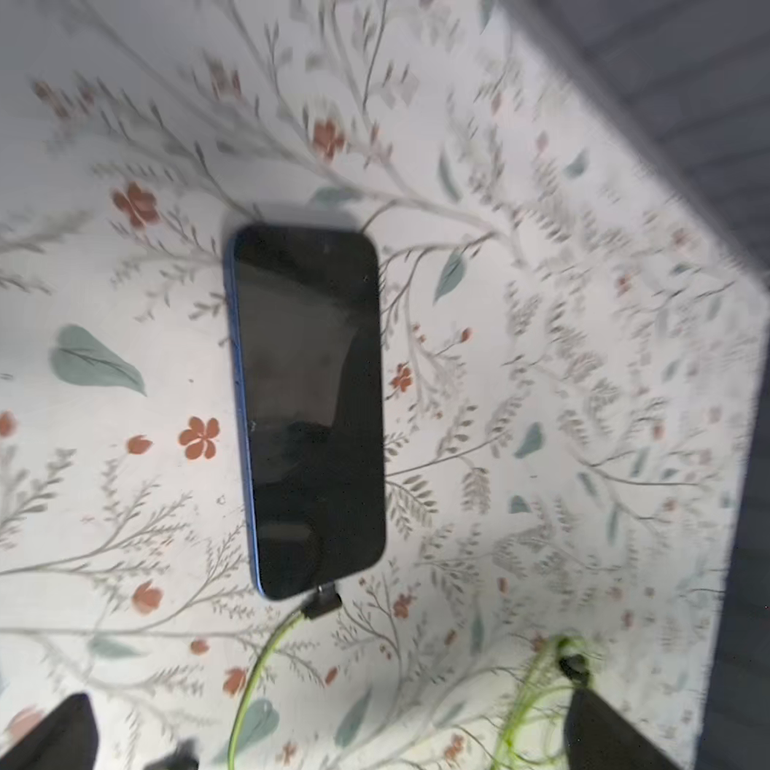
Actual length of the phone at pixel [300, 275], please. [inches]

5.7 in

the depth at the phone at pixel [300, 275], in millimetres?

199 mm

